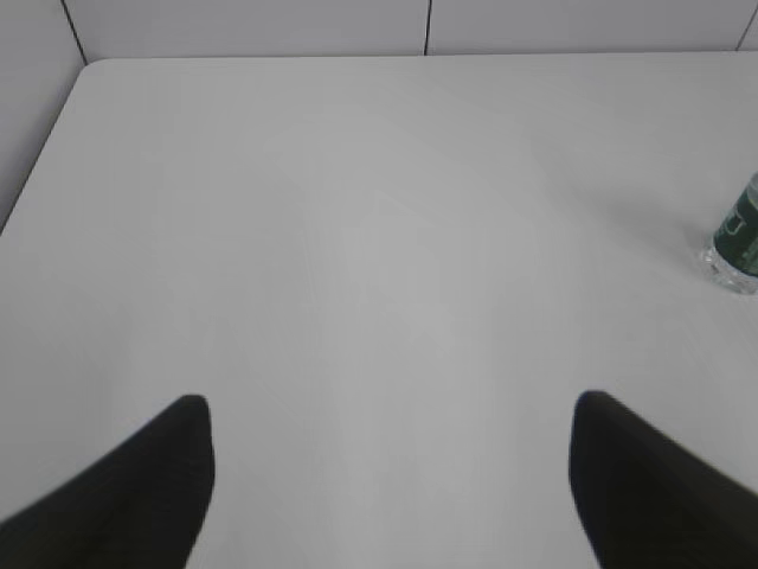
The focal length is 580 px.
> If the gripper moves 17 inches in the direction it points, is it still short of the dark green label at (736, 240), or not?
no
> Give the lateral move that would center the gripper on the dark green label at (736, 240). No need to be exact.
To be in line with the dark green label at (736, 240), the fingertips should slide 10 inches to the right.
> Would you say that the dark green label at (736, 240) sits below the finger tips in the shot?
No.
